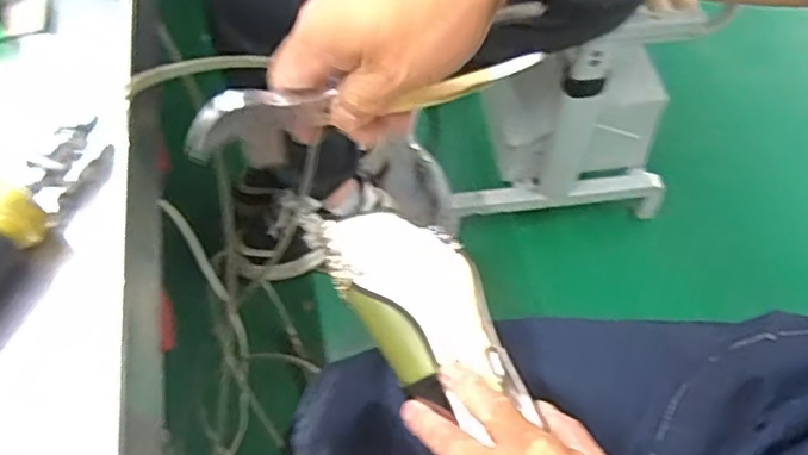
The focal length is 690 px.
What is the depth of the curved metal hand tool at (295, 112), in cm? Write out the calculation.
Edges: (202, 106), (530, 67)
True size parallel to the image plane ≈ 18.1 cm
Apparent size = √((530 - 202)² + (106 - 67)²) = 330 px
Distance = focal length · true size / apparent size = 690 · 18.1 / 330 = 37.8 cm
